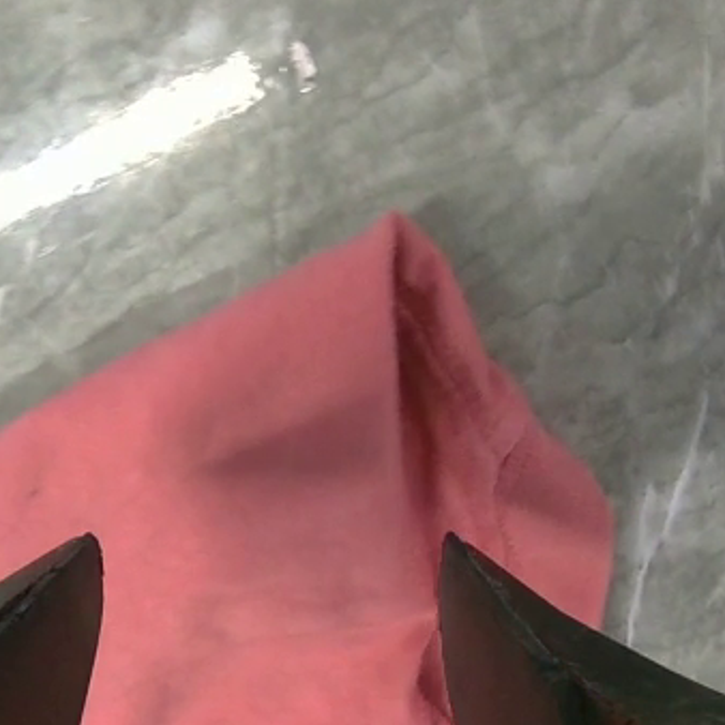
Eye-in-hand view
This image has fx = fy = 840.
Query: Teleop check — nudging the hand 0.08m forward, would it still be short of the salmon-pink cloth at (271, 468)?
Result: no
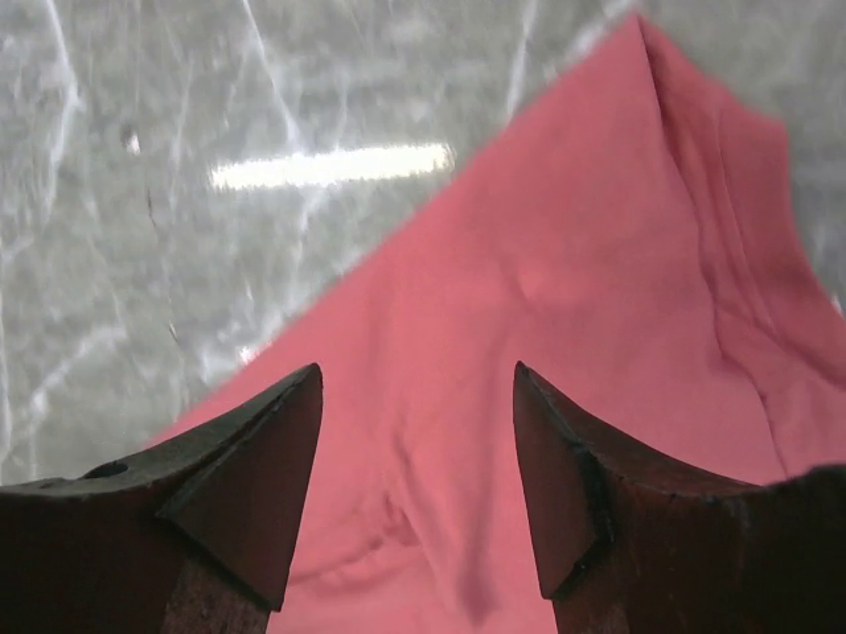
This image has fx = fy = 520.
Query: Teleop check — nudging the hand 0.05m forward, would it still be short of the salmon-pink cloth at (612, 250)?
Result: yes
